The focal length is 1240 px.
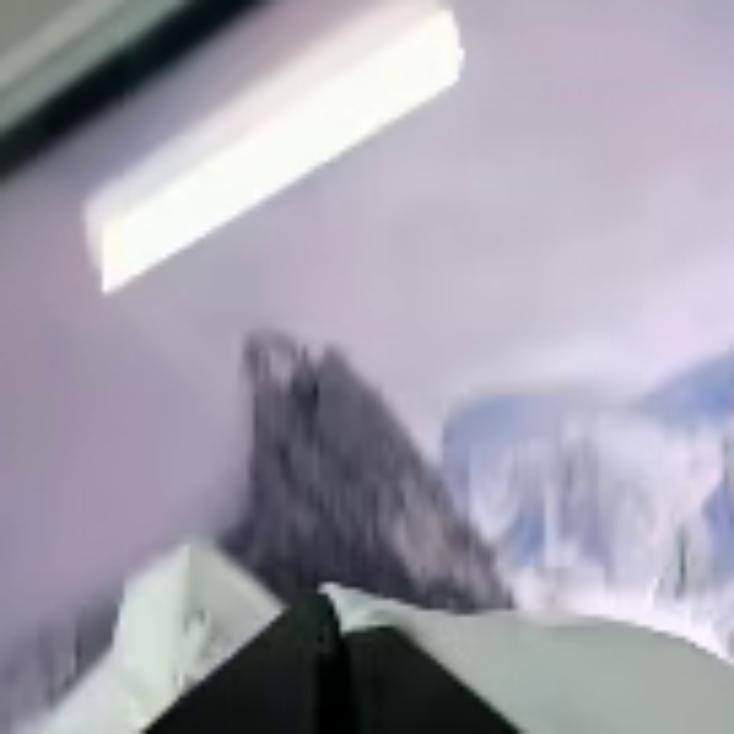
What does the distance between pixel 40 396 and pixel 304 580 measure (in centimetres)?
26.8

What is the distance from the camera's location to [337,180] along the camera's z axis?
76.2 cm

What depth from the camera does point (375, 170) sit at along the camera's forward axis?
750 mm

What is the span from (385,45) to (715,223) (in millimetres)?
275

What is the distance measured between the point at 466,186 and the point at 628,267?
11.6 centimetres

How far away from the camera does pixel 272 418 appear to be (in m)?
0.703

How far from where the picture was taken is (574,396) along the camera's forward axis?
0.616 m

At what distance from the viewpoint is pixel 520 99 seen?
2.375ft

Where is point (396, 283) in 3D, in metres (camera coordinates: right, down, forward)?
(0.017, -0.047, 0.706)

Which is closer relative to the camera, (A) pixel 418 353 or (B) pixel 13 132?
(A) pixel 418 353

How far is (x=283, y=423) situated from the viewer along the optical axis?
2.285ft

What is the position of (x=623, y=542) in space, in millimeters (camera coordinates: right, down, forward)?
(117, 80, 566)

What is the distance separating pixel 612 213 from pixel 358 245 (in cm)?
15.1

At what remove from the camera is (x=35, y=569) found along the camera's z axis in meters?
0.736

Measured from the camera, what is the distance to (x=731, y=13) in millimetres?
680

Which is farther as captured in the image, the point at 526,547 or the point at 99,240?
the point at 99,240

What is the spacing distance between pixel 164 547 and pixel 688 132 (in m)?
0.360

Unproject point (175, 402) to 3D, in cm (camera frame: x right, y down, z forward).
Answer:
(-11.6, 2.1, 74.6)

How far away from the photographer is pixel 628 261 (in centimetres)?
63.9

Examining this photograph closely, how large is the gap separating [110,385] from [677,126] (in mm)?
371
